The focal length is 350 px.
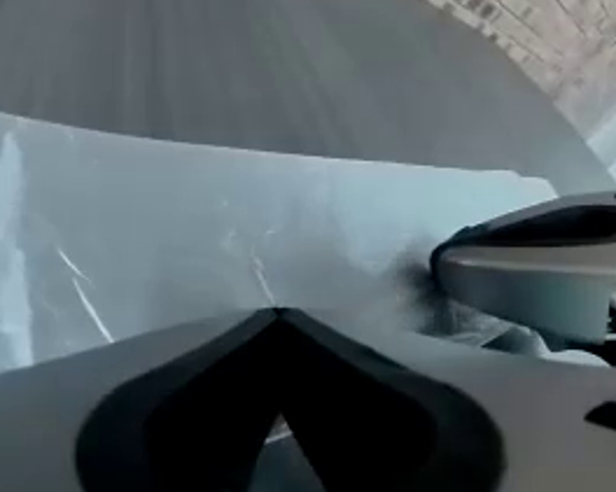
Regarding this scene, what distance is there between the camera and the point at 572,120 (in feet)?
5.562

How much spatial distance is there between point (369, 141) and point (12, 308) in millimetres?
189

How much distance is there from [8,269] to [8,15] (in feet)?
0.406

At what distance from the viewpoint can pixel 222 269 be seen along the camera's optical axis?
119mm

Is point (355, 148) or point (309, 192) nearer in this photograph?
point (309, 192)

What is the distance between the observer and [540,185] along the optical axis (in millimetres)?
329

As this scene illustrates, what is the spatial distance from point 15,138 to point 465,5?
92.5 cm

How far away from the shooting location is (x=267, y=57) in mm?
193

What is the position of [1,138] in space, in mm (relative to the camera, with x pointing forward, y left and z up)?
(90, 103, 28)

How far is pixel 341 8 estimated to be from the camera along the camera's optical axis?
31.1cm

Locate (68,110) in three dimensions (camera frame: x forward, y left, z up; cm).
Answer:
(10.8, 9.1, 4.5)

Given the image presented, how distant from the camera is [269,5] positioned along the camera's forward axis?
0.230 metres

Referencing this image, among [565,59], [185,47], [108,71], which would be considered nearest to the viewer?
[108,71]

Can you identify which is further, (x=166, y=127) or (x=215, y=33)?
(x=215, y=33)

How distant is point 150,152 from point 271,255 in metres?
0.060

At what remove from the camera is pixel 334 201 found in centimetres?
16.3

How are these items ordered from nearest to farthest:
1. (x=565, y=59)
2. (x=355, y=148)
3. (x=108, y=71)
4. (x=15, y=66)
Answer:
(x=15, y=66) → (x=108, y=71) → (x=355, y=148) → (x=565, y=59)

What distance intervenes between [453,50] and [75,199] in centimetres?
54.8

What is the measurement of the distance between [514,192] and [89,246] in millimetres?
307

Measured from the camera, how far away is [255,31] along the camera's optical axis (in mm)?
201

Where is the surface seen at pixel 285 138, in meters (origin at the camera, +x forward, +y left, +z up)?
(0.166, 0.011, 0.052)

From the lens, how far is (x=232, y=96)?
160 millimetres

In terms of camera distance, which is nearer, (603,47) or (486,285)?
(486,285)
